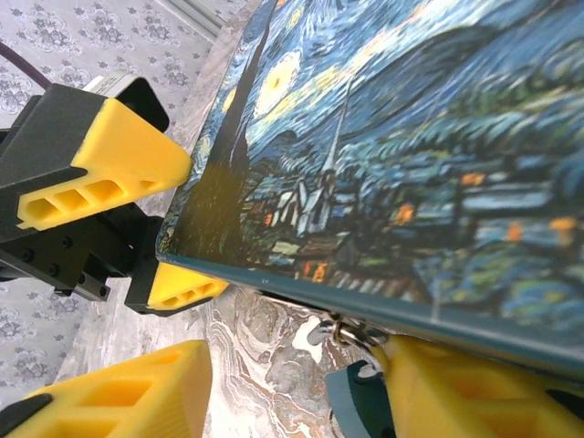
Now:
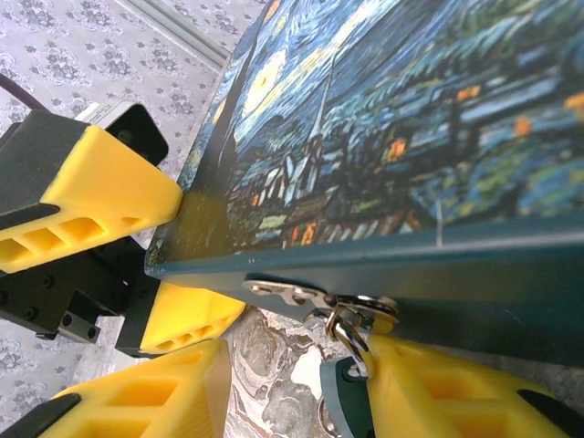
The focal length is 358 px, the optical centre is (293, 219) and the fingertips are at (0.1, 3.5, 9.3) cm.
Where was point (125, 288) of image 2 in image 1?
[131, 252]
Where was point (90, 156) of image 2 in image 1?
[111, 126]
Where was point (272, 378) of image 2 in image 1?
[274, 344]
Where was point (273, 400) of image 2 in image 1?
[275, 364]
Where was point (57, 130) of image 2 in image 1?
[77, 103]
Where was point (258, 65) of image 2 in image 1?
[271, 59]
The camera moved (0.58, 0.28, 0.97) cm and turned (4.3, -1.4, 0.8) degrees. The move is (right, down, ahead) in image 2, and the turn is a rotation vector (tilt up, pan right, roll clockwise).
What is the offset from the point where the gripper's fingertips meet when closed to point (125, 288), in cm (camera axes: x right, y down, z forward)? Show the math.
Match in image 1: (131, 252)
Lens distortion: small
Corrected for the turn = (131, 252) rotated by (-4.3, 1.4, -0.8) degrees = (141, 281)
Disparity in x = 141 - 125 = 16 px
Pixels from centre = 141 - 293 = -152 px
Depth = (focal length * move right - pixels from centre * move ahead) / disparity = (358 * 0.58 - (-152) * 0.97) / 16 = (207.64 - (-147.44)) / 16 = 355.08 / 16 = 22.2 cm
Right of the camera = (x - centre x) * depth / focal length = (125 - 293) * 22.2 / 358 = -10.4 cm
Down from the camera = (y - centre y) * depth / focal length = (288 - 219) * 22.2 / 358 = 4.3 cm
From the fingertips = (right, down, depth) - fingertips = (-10.4, 4.3, 22.2) - (0.1, 3.5, 9.3) = (-10.5, 0.8, 12.9) cm
Between the fingers? no
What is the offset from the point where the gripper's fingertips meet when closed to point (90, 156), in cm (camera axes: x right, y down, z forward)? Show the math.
Match in image 1: (111, 126)
Lens distortion: small
Corrected for the turn = (111, 126) rotated by (-4.3, 1.4, -0.8) degrees = (124, 158)
Disparity in x = 124 - 90 = 34 px
Pixels from centre = 124 - 293 = -169 px
Depth = (focal length * move right - pixels from centre * move ahead) / disparity = (358 * 0.58 - (-169) * 0.97) / 34 = (207.64 - (-163.93)) / 34 = 371.57 / 34 = 10.9 cm
Right of the camera = (x - centre x) * depth / focal length = (90 - 293) * 10.9 / 358 = -6.2 cm
Down from the camera = (y - centre y) * depth / focal length = (156 - 219) * 10.9 / 358 = -1.9 cm
From the fingertips = (right, down, depth) - fingertips = (-6.2, -1.9, 10.9) - (0.1, 3.5, 9.3) = (-6.3, -5.4, 1.6) cm
Between the fingers? no
